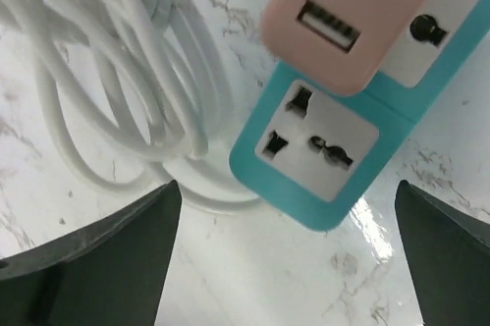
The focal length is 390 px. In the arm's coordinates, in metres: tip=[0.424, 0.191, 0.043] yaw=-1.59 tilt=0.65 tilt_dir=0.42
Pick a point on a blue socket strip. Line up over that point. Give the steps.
Blue socket strip: at (318, 148)
Where the gripper would land: (286, 192)
Gap right in the picture ≈ 0.014 m
Gap up in the picture ≈ 0.021 m
Picture right, in the arm's axes = (cos(yaw), sin(yaw)) = (cos(-1.59), sin(-1.59)) = (-0.019, -1.000)
Picture up, in the arm's axes = (-sin(yaw), cos(yaw)) = (1.000, -0.019)
Move = gap right · picture right + gap up · picture up = 0.014 · (-0.019, -1.000) + 0.021 · (1.000, -0.019) = (0.021, -0.014) m
Target = tip + move = (0.424, 0.191) + (0.021, -0.014) = (0.445, 0.177) m
Length of the move = √(0.021² + (-0.014)²) = 0.025 m
Lined up to begin with (within 0.02 m)? 0.025 ≥ 0.02, so no
